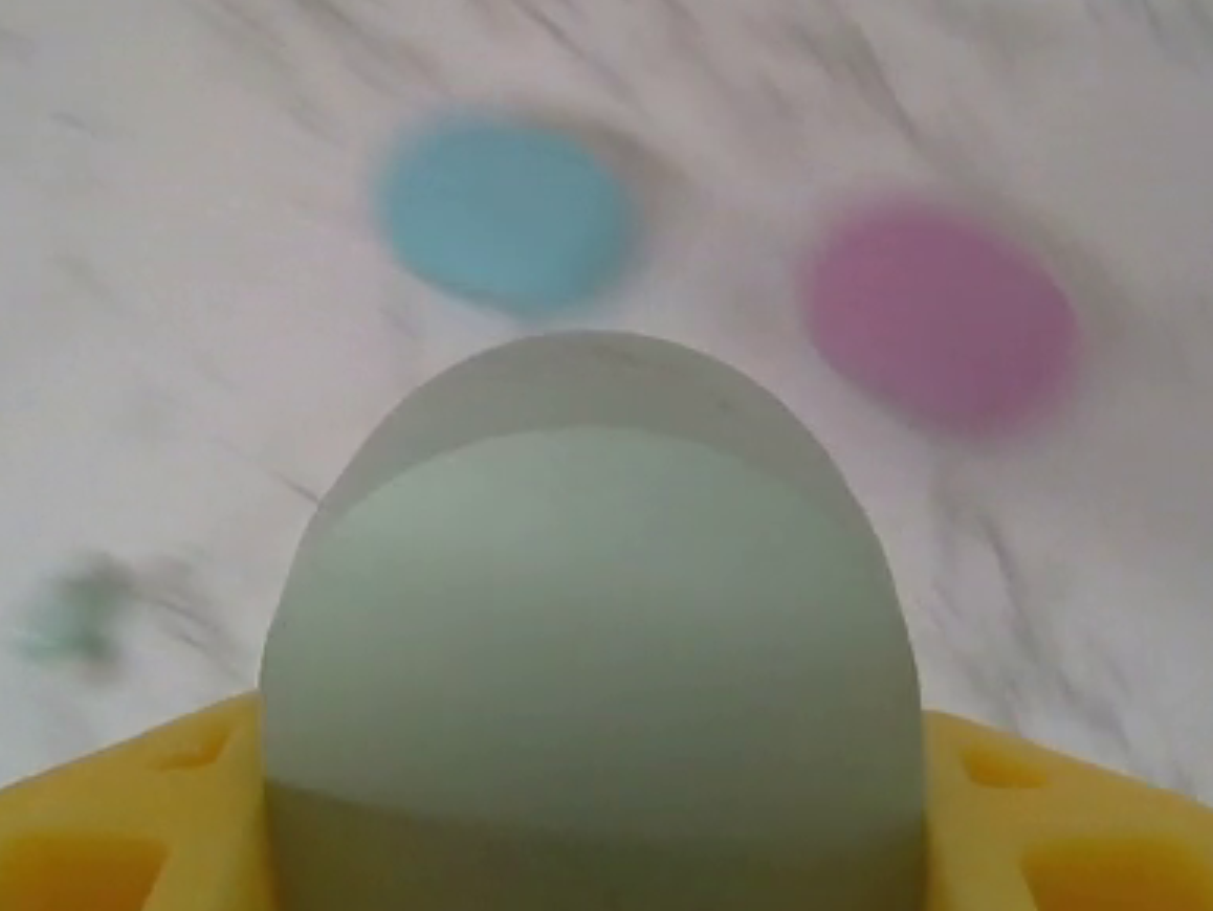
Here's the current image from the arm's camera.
The mint green charging case at (595, 695) is placed, relative to the pink case at (941, 315), to the left in this shot.
The way the mint green charging case at (595, 695) must go, vertically in the frame, to land at the blue case at (504, 212) is up.
With respect to the pink case at (941, 315), the blue case at (504, 212) is positioned to the left in the frame.
